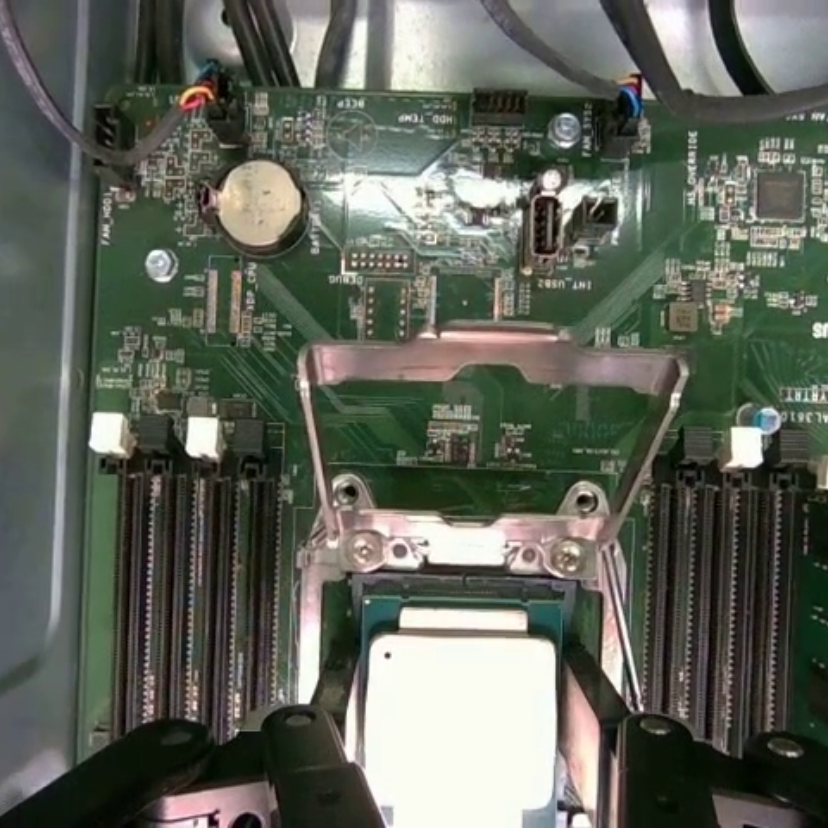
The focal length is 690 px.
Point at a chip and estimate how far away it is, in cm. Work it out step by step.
Pixel: (780, 190)
Opposite edges: (756, 195), (804, 195)
Size in pixels = 804 − 756 = 48 px
Actual size ≈ 1.2 cm
Distance from the camera = focal length × actual size ÷ size in pixels = 690 × 1.2 ÷ 48 = 17.2 cm
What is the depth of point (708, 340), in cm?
16.2
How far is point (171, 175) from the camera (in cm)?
16.3
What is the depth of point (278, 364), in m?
0.163
